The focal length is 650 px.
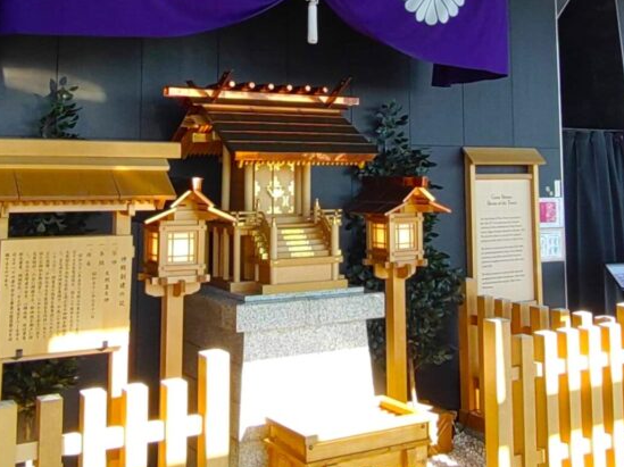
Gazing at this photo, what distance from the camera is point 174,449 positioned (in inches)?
82.4

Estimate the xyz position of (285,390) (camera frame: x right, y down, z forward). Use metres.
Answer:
(-0.12, 0.68, 2.83)

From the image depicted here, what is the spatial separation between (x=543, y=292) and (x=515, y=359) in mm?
2316

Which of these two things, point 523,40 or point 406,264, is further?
point 523,40

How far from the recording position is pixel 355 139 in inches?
125

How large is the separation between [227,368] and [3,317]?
924mm

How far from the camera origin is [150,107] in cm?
339

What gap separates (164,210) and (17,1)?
1.04 m

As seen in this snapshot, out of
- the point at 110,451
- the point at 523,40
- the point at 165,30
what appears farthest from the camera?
the point at 523,40

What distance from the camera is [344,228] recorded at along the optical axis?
4039 mm

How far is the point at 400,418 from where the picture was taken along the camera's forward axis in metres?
2.63

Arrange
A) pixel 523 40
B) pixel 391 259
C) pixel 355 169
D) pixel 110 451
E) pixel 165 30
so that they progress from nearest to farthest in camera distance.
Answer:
pixel 110 451 < pixel 165 30 < pixel 391 259 < pixel 355 169 < pixel 523 40

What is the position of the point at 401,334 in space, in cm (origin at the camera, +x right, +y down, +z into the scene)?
(47, 54, 354)

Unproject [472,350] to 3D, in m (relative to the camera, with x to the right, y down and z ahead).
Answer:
(1.03, 0.76, 4.36)

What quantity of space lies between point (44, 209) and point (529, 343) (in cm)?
209

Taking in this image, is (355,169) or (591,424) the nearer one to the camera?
(591,424)

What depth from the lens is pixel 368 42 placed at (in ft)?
13.9

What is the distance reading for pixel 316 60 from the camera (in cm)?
401

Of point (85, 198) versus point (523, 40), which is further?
point (523, 40)

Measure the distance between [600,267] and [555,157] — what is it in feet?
3.71

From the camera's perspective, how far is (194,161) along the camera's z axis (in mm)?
3527

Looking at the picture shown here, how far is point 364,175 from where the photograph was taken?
4.09 meters

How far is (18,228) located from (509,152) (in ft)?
11.2
